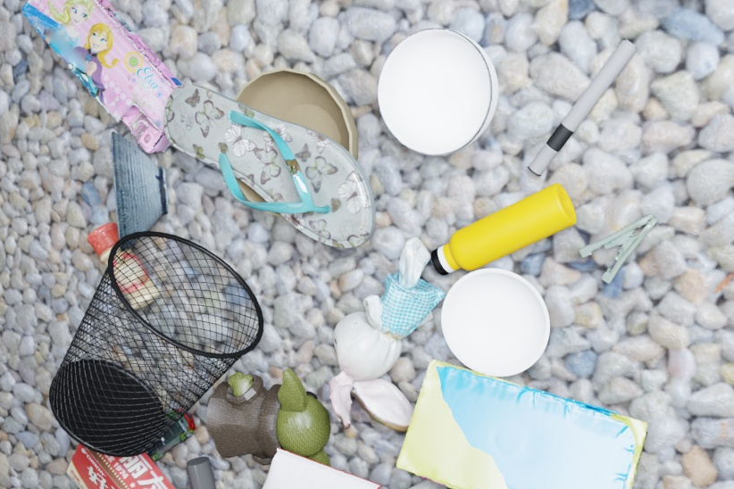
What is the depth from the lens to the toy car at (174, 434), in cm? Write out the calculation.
Edges: (193, 417), (153, 460)
Real size across the line of sight ≈ 7.6 cm
Apparent size = √((193 - 153)² + (460 - 417)²) = 59 px
Focal length ≈ 820 px
Distance = focal length · real size / apparent size = 820 · 7.6 / 59 = 105.6 cm
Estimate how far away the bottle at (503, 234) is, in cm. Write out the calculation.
Edges: (434, 267), (572, 201)
Real size across the line of sight ≈ 14.9 cm
Apparent size = √((572 - 434)² + (267 - 201)²) = 153 px
Distance = focal length · real size / apparent size = 820 · 14.9 / 153 = 79.9 cm
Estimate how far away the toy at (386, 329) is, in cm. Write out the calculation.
Edges: (420, 239), (371, 417)
Real size across the line of sight ≈ 19.4 cm
Apparent size = √((420 - 371)² + (417 - 239)²) = 185 px
Distance = focal length · real size / apparent size = 820 · 19.4 / 185 = 86.0 cm
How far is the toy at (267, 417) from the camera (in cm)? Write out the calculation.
Edges: (206, 419), (330, 419)
Real size across the line of sight ≈ 14.5 cm
Apparent size = 330 - 206 = 124 px
Distance = focal length · real size / apparent size = 820 · 14.5 / 124 = 95.9 cm
